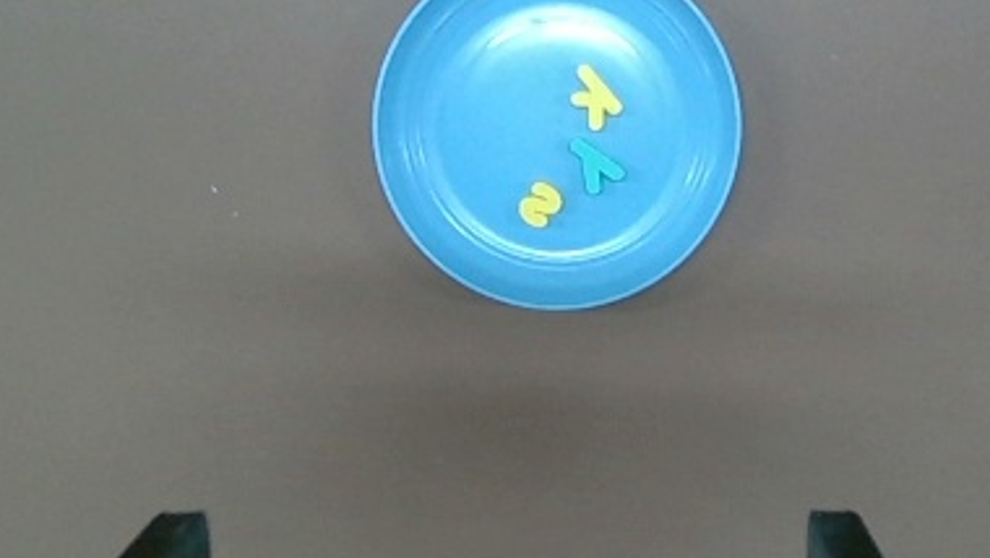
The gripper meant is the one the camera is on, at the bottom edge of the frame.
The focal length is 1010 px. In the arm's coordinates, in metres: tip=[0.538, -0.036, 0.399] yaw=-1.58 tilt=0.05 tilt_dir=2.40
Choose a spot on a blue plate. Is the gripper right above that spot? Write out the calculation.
Blue plate: at (558, 108)
Going straight down, the gripper lands at: (583, 173)
Gap right in the picture ~ -0.013 m
Gap up in the picture ~ 0.036 m
Picture right, in the arm's axes = (cos(yaw), sin(yaw)) = (cos(-1.58), sin(-1.58)) = (-0.009, -1.000)
Picture up, in the arm's axes = (-sin(yaw), cos(yaw)) = (1.000, -0.009)
Move = gap right * picture right + gap up * picture up = -0.013 * (-0.009, -1.000) + 0.036 * (1.000, -0.009) = (0.036, 0.013) m
New position = tip + move = (0.538, -0.036) + (0.036, 0.013) = (0.574, -0.023) m
Length of the move = sqrt(0.036**2 + 0.013**2) = 0.038 m
Lined up (within 0.02 m)? 0.038 >= 0.02, so no
